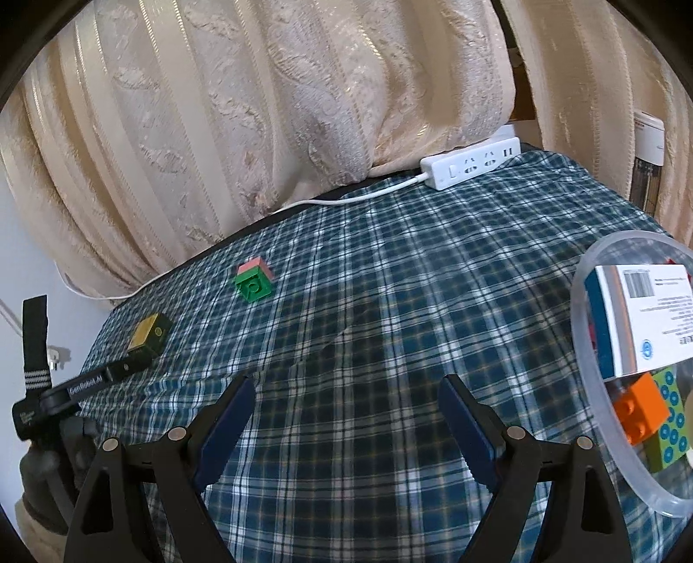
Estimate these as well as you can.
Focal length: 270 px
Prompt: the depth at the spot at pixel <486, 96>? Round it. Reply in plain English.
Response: The depth of the spot at pixel <486, 96> is 23 centimeters.

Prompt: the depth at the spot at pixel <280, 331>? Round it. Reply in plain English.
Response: The depth of the spot at pixel <280, 331> is 25 centimeters.

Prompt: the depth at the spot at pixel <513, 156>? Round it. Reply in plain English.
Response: The depth of the spot at pixel <513, 156> is 32 centimeters.

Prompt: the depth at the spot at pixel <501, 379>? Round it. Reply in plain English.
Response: The depth of the spot at pixel <501, 379> is 14 centimeters.

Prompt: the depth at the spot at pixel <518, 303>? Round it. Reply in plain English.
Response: The depth of the spot at pixel <518, 303> is 17 centimeters.

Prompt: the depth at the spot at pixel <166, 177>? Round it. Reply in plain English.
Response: The depth of the spot at pixel <166, 177> is 38 centimeters.

